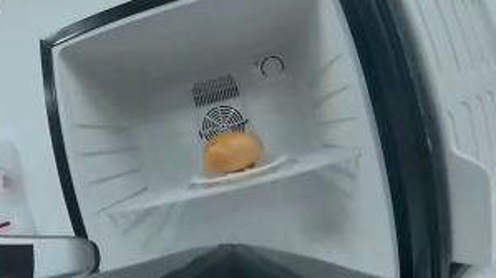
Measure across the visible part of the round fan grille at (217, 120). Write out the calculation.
Actual size ≈ 7.6 cm
Edge pixels: (202, 125), (240, 115)
Size in the image = sqrt((240 - 202)^2 + (125 - 115)^2) = 39 px
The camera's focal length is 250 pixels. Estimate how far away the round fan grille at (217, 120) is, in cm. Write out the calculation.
Depth = focal length * actual size / size in the image = 250 * 7.6 / 39 = 48.7 cm
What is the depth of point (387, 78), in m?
0.234
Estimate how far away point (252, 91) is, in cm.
47.9
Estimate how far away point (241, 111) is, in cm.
47.8
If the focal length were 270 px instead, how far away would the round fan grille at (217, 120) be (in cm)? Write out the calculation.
Depth = focal length * actual size / size in the image = 270 * 7.6 / 39 = 52.6 cm
